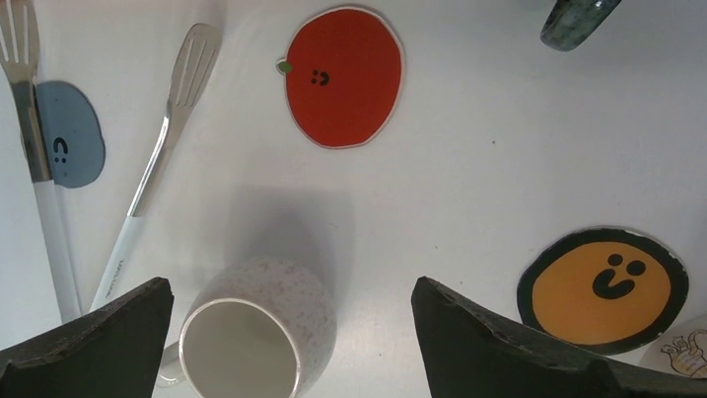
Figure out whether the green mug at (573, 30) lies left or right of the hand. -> right
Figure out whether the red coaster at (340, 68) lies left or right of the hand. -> right
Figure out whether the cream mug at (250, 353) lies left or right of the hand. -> left
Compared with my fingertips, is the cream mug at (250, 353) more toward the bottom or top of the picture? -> bottom
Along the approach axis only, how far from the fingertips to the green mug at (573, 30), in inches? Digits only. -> 4.2
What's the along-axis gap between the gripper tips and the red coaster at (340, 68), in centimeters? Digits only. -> 17.9
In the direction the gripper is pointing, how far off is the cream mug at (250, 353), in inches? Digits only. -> 1.8
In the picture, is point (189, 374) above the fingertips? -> no
